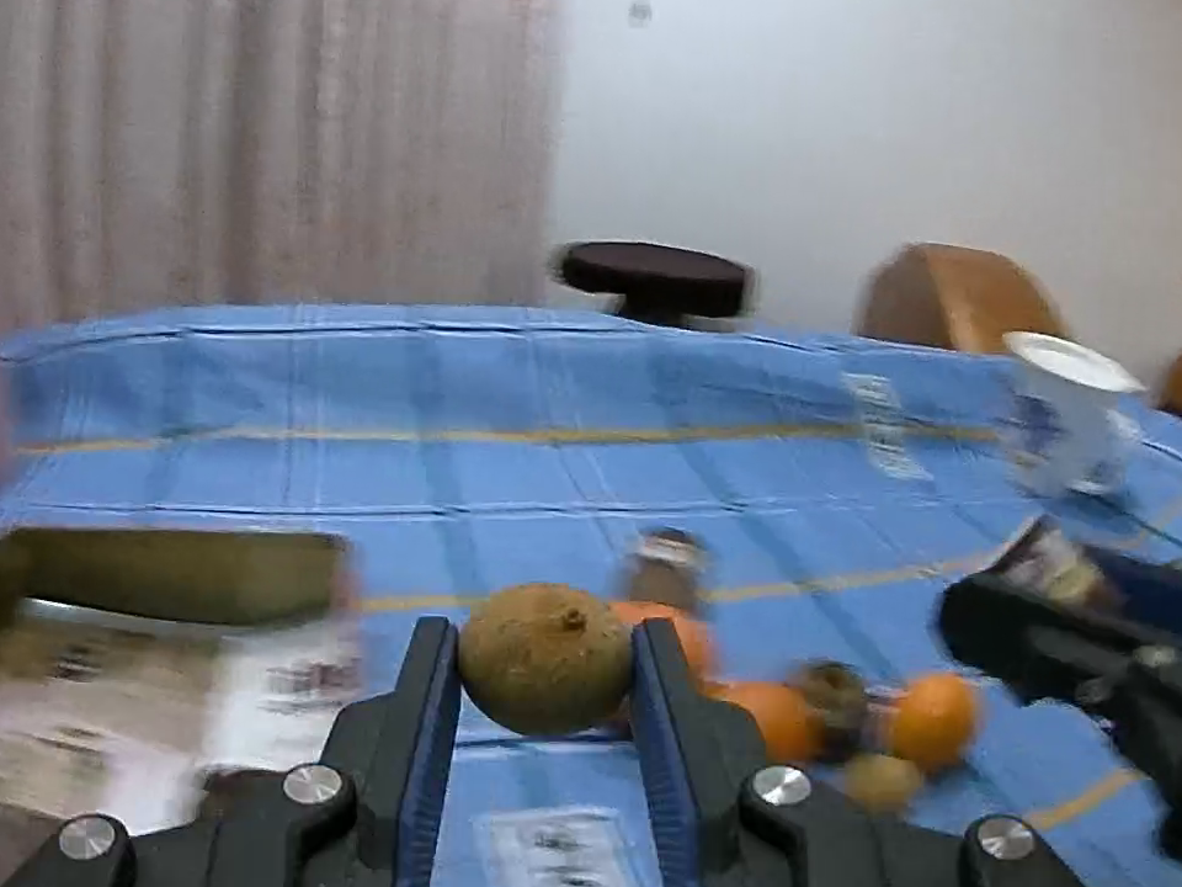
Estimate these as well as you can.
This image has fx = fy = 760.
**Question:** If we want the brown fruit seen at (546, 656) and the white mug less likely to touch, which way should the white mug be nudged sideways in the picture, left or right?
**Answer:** right

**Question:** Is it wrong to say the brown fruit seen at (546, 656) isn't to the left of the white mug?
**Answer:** yes

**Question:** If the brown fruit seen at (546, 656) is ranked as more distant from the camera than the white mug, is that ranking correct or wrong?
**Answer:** wrong

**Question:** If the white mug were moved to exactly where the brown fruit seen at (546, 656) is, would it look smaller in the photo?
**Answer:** no

